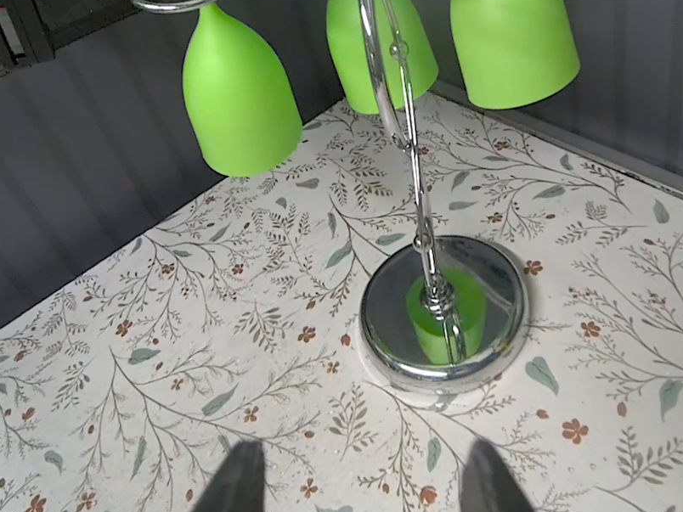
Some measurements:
Does the camera see the point at x=658, y=8 at a greater distance than the point at x=129, y=204?
No.
Tell me the distance from the viewpoint to the point at x=97, y=270. (in inches)
Estimated at 27.6in.
Compared with the point at x=169, y=205, is the point at x=376, y=360 closer to the camera?
Yes.
How far into the scene is the point at x=0, y=147, counting from the camera, in inches?
Around 24.9in.
I'd like the distance from the camera to the point at x=9, y=223. (in inches)
I'd say 26.7in.
